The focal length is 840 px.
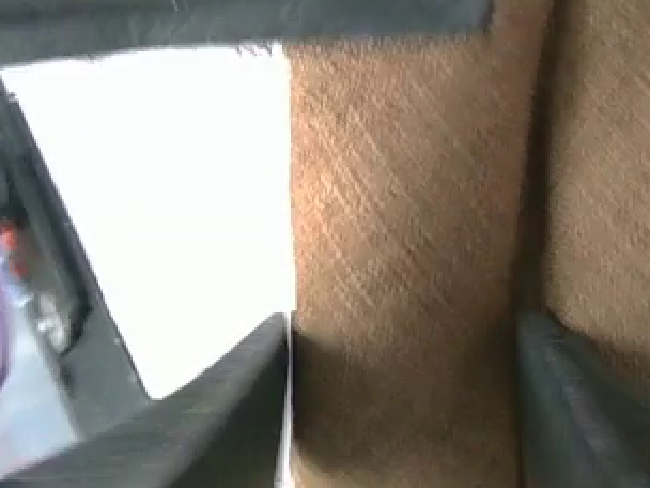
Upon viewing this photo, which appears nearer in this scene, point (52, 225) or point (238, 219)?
point (238, 219)

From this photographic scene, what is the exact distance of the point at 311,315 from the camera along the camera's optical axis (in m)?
0.136

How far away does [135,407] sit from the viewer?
376 mm

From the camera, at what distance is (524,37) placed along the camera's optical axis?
121mm

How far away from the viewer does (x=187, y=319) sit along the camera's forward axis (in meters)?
0.299

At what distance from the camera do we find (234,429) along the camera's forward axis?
11.2 cm

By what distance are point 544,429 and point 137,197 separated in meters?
0.213

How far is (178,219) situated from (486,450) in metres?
0.165

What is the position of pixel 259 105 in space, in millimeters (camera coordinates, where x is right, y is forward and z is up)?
(-16, 215, 35)

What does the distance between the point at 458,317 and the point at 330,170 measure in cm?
3.1

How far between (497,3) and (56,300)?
347 millimetres

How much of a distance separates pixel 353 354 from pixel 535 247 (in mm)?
36

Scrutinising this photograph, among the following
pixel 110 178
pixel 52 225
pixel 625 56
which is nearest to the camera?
pixel 625 56

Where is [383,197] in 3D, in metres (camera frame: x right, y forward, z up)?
(0.009, 0.126, 0.007)

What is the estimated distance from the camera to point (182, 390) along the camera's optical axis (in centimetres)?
11.0

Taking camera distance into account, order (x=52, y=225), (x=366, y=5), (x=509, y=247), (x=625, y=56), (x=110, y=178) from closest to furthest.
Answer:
(x=366, y=5)
(x=625, y=56)
(x=509, y=247)
(x=110, y=178)
(x=52, y=225)

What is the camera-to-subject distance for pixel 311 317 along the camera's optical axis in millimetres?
136

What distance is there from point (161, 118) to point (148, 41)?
0.204 metres

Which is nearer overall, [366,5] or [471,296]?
[366,5]

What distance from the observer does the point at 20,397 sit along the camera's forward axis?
0.563m

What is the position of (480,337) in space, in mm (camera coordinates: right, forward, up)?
(25, 134, -15)

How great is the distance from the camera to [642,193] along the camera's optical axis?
0.390 feet
